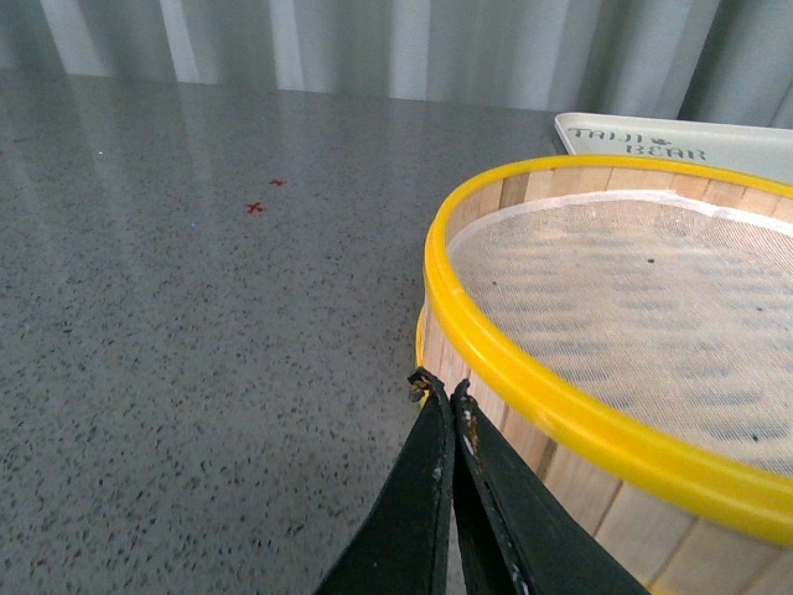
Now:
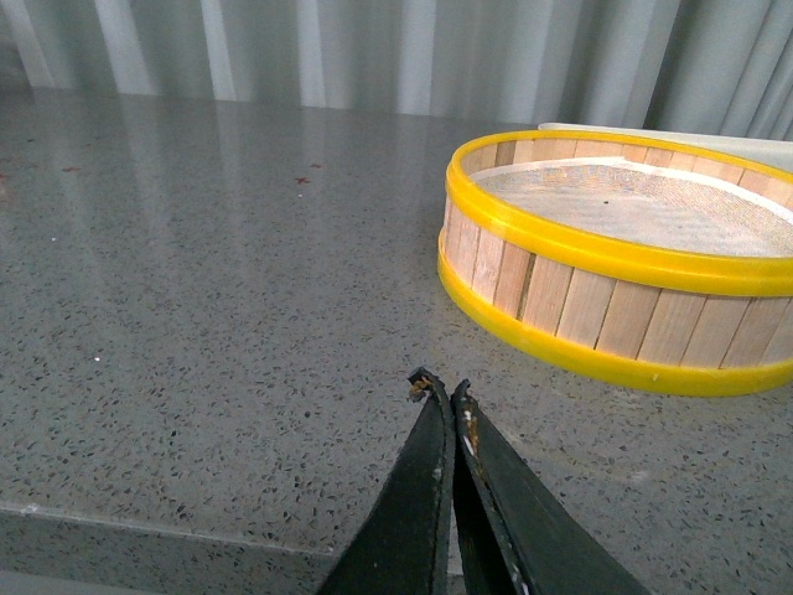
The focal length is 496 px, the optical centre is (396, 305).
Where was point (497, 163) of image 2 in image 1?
[502, 203]
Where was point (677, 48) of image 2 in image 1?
[726, 18]
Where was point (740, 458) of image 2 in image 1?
out of view
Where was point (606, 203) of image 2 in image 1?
[651, 263]
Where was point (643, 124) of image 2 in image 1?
[678, 110]
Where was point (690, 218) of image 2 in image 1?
[772, 290]
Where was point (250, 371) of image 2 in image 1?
out of view
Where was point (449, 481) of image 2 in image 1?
on the gripper
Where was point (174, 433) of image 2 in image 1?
out of view
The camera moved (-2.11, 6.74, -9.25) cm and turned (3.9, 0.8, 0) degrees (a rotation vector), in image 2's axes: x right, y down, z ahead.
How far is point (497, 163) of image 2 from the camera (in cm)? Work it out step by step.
Same point in image 1: (502, 203)
Lens distortion: small
With the camera's turn undone = (502, 203) rotated by (-3.9, -0.8, 0) degrees = (494, 238)
Shift in y = 238 − 163 = 75 px
Pixels from centre = 238 − 305 = -67 px
Depth = (focal length × move down − pixels from centre × move ahead) / shift = (496 × 6.74 − (-67) × (-9.25)) / 75 = (3343.04 − 619.75) / 75 = 2723.29 / 75 = 36.3 cm
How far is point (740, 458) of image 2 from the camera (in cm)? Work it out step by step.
Same point in image 1: out of view, so can't triangulate
Depth ≈ 18.8 cm
